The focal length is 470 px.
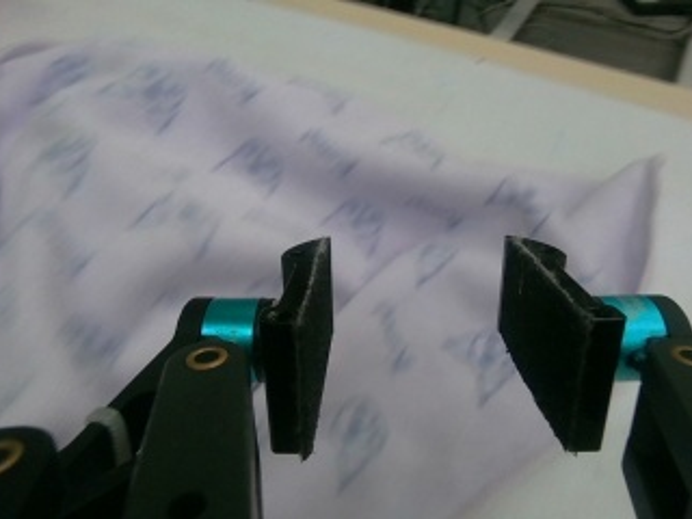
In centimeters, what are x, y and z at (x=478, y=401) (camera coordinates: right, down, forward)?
(5.0, 5.3, 17.4)

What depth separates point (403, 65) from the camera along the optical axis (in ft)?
1.042

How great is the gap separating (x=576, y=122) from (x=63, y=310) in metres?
0.289

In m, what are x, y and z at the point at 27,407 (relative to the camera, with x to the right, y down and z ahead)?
(-0.118, 0.055, 0.178)

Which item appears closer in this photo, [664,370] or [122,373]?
[664,370]

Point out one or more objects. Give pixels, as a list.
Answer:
- flat cloth [128, 217]

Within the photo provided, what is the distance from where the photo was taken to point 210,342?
75 mm

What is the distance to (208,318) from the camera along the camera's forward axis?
0.271ft

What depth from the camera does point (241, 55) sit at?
333mm

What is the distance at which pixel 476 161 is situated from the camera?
25.7 centimetres

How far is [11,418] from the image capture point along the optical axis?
176mm

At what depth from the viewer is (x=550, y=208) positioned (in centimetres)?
23.4

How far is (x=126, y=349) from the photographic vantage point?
192mm

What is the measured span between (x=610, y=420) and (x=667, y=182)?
0.485 ft

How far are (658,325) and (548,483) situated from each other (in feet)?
0.345

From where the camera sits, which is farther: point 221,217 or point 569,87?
point 569,87

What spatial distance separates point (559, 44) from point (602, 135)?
5.042 feet

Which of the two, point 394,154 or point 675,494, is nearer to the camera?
point 675,494
